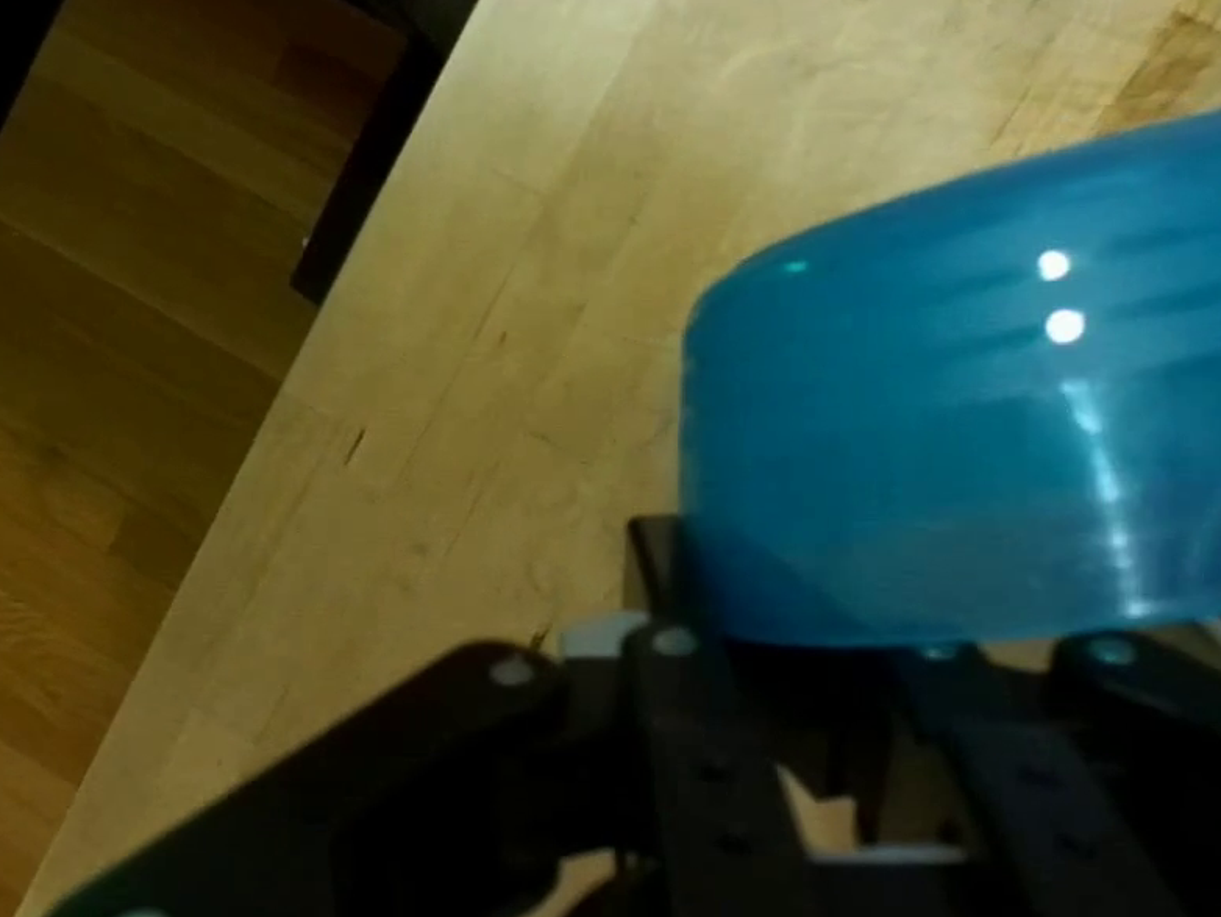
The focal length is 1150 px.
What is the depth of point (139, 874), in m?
0.091
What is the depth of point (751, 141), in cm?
30.4
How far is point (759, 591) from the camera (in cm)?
13.8
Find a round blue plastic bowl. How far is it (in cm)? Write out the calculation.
Location: (1078, 403)
Edges: (1056, 154), (1121, 624)
Span in the image = √((1121 - 1056)² + (624 - 154)²) = 474 px
Physical span ≈ 4.6 cm
Distance = focal length · physical span / span in the image = 1150 · 4.6 / 474 = 11.2 cm
